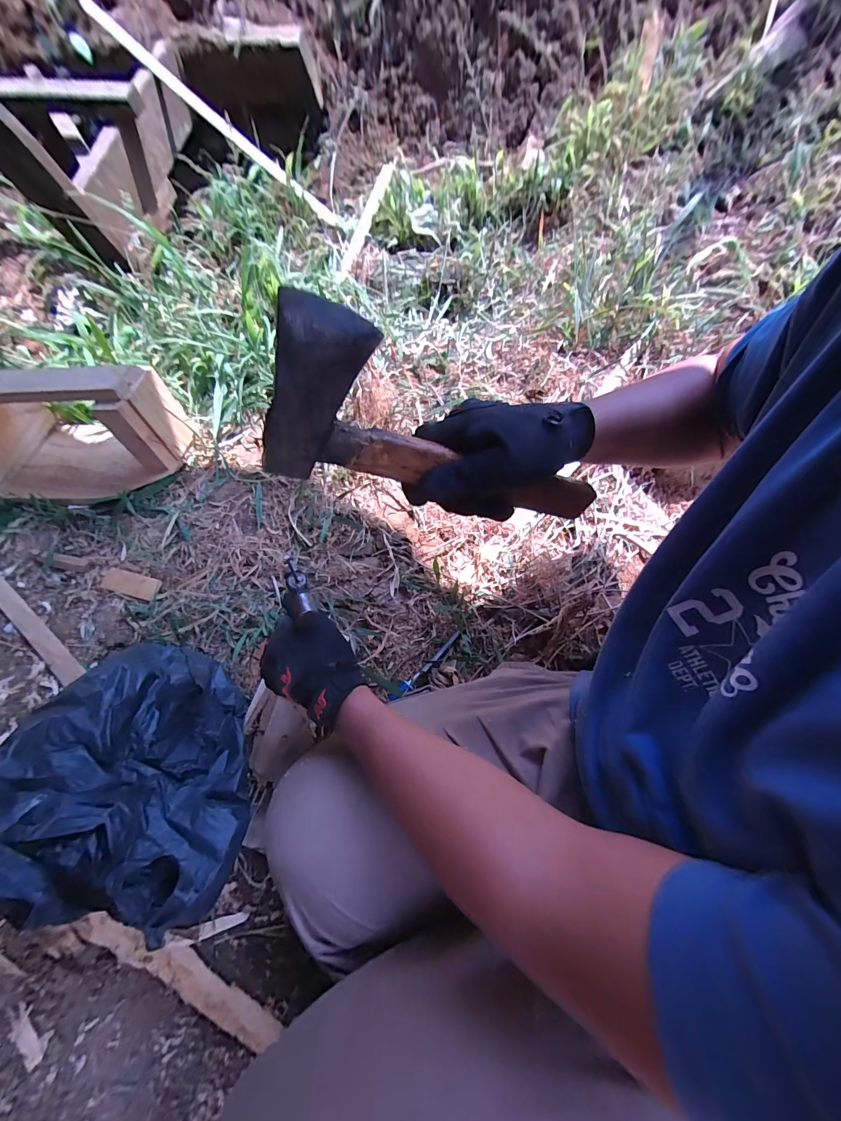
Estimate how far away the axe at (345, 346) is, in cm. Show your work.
Edge pixels: (262, 446), (596, 494)
True size ~ 27.9 cm
Size in the image = sqrt((596 - 262)**2 + (494 - 446)**2) = 337 px
Focal length ~ 370 px
Depth = focal length * true size / size in the image = 370 * 27.9 / 337 = 30.6 cm
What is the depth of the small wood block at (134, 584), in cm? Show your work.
Edge pixels: (100, 576), (158, 592)
True size ~ 9.4 cm
Size in the image = sqrt((158 - 100)**2 + (592 - 576)**2) = 60 px
Depth = focal length * true size / size in the image = 370 * 9.4 / 60 = 58.0 cm
